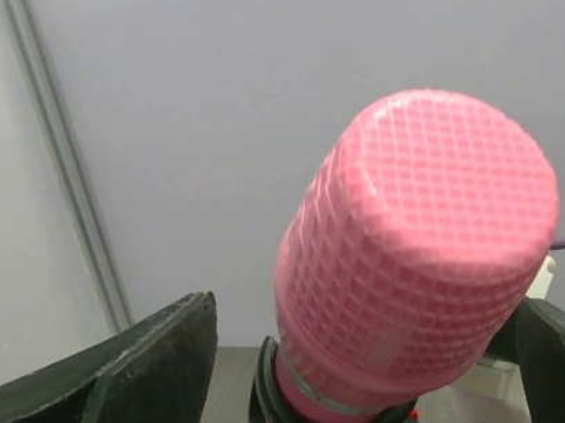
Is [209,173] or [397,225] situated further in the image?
[209,173]

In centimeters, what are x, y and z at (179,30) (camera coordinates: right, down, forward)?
(-12.9, -23.3, 80.7)

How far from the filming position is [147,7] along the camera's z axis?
0.809m

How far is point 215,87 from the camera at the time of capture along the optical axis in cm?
81.8

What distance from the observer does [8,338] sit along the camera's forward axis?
821 millimetres

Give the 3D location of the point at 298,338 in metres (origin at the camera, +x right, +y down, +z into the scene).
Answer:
(0.003, 0.023, 0.109)

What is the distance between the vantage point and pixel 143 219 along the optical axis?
935 mm

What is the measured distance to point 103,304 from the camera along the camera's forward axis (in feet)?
3.259

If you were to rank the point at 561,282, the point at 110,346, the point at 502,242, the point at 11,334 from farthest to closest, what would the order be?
the point at 11,334 > the point at 561,282 > the point at 110,346 > the point at 502,242

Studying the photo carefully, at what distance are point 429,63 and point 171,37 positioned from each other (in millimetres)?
339

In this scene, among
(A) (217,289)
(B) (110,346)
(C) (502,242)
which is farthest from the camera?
(A) (217,289)

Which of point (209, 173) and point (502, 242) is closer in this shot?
point (502, 242)

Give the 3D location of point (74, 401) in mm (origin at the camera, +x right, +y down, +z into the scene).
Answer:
(-28, 26, 86)

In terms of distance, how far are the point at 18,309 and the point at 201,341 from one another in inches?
30.71

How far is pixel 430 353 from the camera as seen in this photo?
0.305 feet

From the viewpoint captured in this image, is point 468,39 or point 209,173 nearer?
point 468,39

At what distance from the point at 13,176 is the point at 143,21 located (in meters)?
0.270

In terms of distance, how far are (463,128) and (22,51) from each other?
888 mm

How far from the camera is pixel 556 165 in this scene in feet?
2.304

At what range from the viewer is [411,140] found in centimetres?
8.8

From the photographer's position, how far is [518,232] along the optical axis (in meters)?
0.081

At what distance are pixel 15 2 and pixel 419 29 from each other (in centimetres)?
53.4

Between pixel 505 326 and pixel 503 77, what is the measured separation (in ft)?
1.945
